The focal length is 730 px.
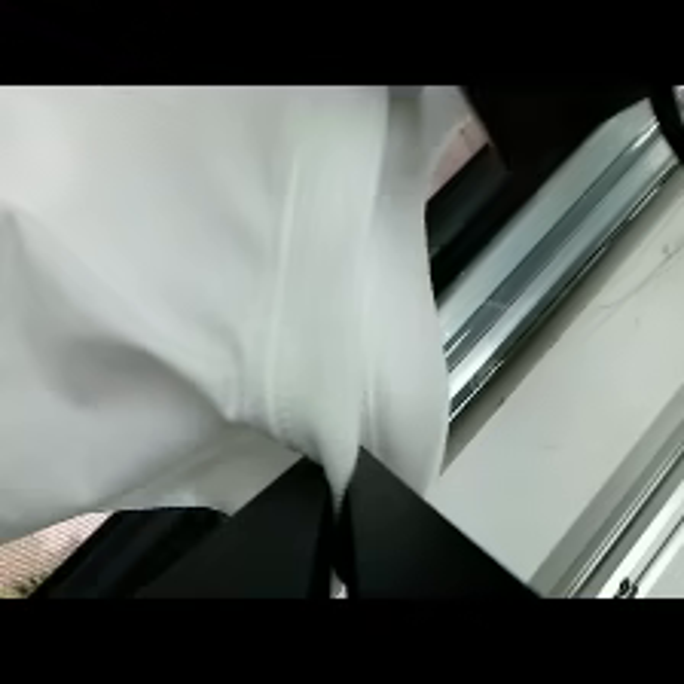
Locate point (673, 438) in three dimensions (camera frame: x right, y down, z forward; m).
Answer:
(0.145, 0.035, 0.299)

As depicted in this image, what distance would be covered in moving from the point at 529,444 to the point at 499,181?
0.319ft

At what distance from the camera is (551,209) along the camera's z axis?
0.891 feet

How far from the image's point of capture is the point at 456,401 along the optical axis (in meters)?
0.261

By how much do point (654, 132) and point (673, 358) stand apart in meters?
0.090

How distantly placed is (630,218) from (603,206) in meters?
0.014

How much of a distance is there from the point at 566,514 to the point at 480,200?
0.408ft

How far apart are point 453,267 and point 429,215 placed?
2.0cm

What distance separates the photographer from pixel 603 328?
0.931 feet

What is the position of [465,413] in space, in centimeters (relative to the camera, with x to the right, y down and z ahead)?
(5.3, 2.2, 26.2)

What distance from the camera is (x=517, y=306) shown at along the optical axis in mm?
269

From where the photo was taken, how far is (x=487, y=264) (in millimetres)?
263

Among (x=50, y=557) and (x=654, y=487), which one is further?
(x=654, y=487)

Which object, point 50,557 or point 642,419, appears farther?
point 642,419

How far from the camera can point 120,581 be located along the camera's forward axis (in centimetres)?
21.9

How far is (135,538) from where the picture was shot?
0.722 ft

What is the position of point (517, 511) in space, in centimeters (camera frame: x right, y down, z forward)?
(7.4, 5.9, 27.3)

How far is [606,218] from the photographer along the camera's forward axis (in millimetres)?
281

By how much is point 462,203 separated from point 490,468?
96mm

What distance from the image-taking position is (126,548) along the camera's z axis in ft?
0.719
